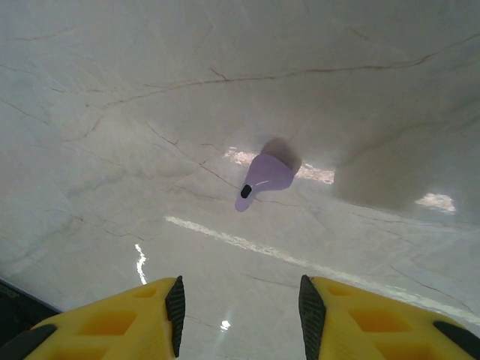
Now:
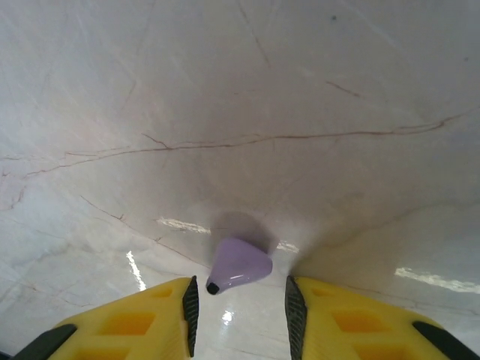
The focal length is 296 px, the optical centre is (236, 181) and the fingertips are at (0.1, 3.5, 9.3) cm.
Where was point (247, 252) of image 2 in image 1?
[275, 167]
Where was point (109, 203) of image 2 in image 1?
[168, 130]
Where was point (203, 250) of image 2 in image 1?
[238, 171]
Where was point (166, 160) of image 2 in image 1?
[222, 91]
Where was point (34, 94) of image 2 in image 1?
[131, 35]
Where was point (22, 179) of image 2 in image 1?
[101, 109]
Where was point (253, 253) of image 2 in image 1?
[279, 167]
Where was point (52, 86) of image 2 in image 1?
[148, 29]
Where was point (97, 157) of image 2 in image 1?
[168, 88]
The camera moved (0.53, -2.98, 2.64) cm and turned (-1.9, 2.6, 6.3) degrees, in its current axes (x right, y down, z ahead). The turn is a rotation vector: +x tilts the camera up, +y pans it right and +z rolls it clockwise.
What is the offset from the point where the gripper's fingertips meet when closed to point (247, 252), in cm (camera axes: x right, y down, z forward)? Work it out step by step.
In image 1: (275, 167)
Lens distortion: small
Without the rotation = (275, 167) rotated by (1.9, -2.6, -6.3) degrees = (259, 154)
Parallax in y = 154 - 252 = -98 px
Pixels from centre = 154 - 181 = -27 px
Depth = (focal length * move down - pixels from centre * move ahead) / parallax = (296 * (-2.98) - (-27) * 2.64) / (-98) = (-882.08 - (-71.28)) / (-98) = -810.8 / (-98) = 8.3 cm
Right of the camera = (x - centre x) * depth / focal length = (247 - 236) * 8.3 / 296 = 0.3 cm
Down from the camera = (y - centre y) * depth / focal length = (252 - 181) * 8.3 / 296 = 2.0 cm
Offset = (right, down, depth) - fingertips = (0.3, 2.0, 8.3) - (0.1, 3.5, 9.3) = (0.2, -1.5, -1.0) cm
If I closed now, would that point be between the fingertips? maybe
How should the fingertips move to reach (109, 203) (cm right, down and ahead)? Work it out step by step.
In image 1: (168, 130)
Lens distortion: small
Without the rotation = (168, 130) rotated by (1.9, -2.6, -6.3) degrees = (147, 128)
Parallax in y = 128 - 203 = -75 px
Pixels from centre = 128 - 181 = -53 px
Depth = (focal length * move down - pixels from centre * move ahead) / parallax = (296 * (-2.98) - (-53) * 2.64) / (-75) = (-882.08 - (-139.92)) / (-75) = -742.16 / (-75) = 9.9 cm
Right of the camera = (x - centre x) * depth / focal length = (109 - 236) * 9.9 / 296 = -4.2 cm
Down from the camera = (y - centre y) * depth / focal length = (203 - 181) * 9.9 / 296 = 0.7 cm
Offset = (right, down, depth) - fingertips = (-4.2, 0.7, 9.9) - (0.1, 3.5, 9.3) = (-4.3, -2.8, 0.6) cm
If I closed now, would that point be between the fingertips? no
